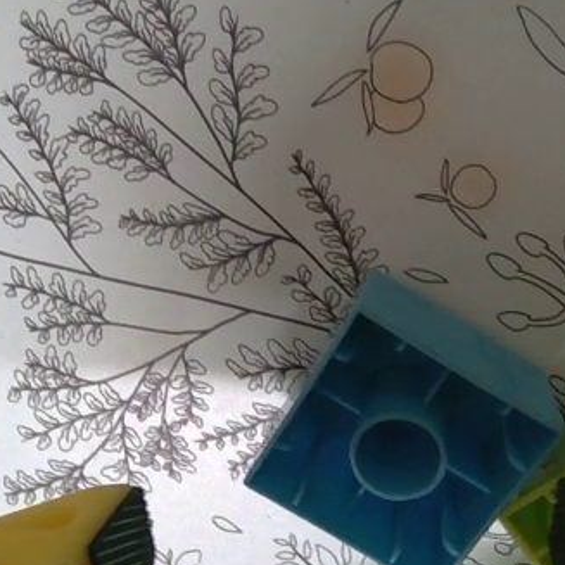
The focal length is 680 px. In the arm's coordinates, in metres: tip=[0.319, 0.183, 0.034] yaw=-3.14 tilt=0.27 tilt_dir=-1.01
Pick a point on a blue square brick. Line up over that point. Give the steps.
Blue square brick: at (391, 432)
Spot straight below the gripper: (359, 478)
Gap right in the picture ≈ 0.005 m
Gap up in the picture ≈ 0.008 m
Picture right, in the arm's axes = (cos(yaw), sin(yaw)) = (cos(-3.14), sin(-3.14)) = (-1.000, -0.002)
Picture up, in the arm's axes = (-sin(yaw), cos(yaw)) = (0.002, -1.000)
Move = gap right · picture right + gap up · picture up = 0.005 · (-1.000, -0.002) + 0.008 · (0.002, -1.000) = (-0.005, -0.008) m
Target = tip + move = (0.319, 0.183) + (-0.005, -0.008) = (0.314, 0.175) m
Length of the move = √((-0.005)² + (-0.008)²) = 0.009 m
Lined up before moving (within 0.02 m)? 0.009 < 0.02, so yes
